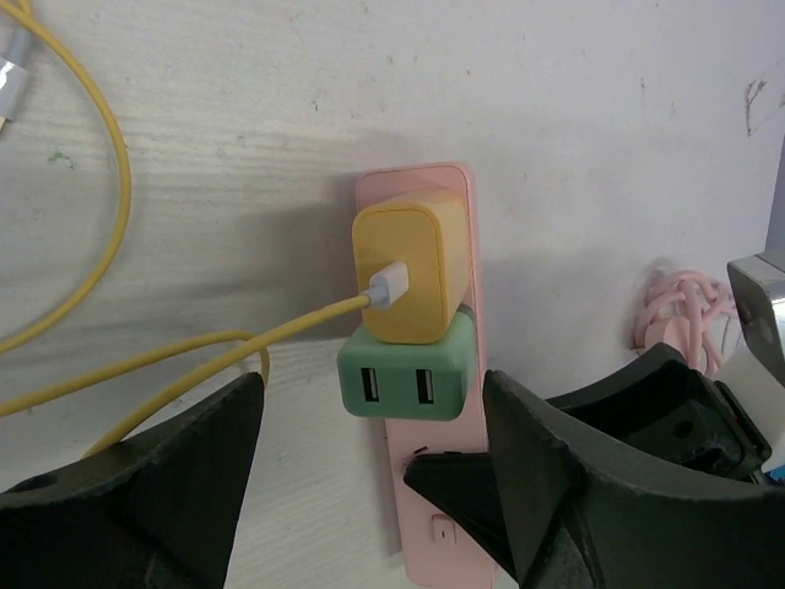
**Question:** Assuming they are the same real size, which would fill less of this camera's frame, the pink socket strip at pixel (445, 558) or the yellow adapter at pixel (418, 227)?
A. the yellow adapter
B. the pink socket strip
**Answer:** B. the pink socket strip

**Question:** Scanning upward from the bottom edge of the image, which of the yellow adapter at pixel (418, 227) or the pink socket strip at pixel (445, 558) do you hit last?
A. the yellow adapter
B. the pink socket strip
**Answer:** A. the yellow adapter

